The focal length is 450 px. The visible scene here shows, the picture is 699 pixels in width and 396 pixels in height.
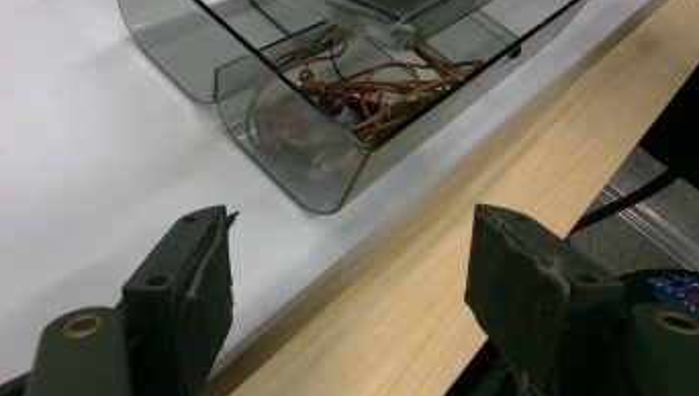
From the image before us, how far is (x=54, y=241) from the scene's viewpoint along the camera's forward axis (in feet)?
0.407

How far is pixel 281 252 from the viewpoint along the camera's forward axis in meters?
0.145

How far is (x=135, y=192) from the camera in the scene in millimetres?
141

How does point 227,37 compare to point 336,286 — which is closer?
point 227,37

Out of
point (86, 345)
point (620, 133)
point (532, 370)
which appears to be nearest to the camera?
point (86, 345)

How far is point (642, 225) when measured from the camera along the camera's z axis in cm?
109.4

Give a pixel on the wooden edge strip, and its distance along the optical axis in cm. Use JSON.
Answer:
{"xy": [456, 266], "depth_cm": 18.8}

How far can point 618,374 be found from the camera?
6.9 cm

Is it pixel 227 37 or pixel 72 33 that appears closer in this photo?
pixel 227 37

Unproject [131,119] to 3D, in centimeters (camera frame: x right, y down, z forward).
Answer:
(-7.9, -2.9, 15.6)

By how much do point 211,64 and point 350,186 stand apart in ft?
0.205

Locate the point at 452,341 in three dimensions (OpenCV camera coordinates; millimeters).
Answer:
(38, 54, 168)

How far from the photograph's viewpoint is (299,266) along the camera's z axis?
0.472ft

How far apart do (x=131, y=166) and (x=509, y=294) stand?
0.123 m

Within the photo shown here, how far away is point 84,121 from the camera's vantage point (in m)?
0.149

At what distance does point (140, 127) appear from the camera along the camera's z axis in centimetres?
15.5

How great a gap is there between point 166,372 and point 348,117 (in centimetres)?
12.2

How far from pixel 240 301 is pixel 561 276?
0.091 meters
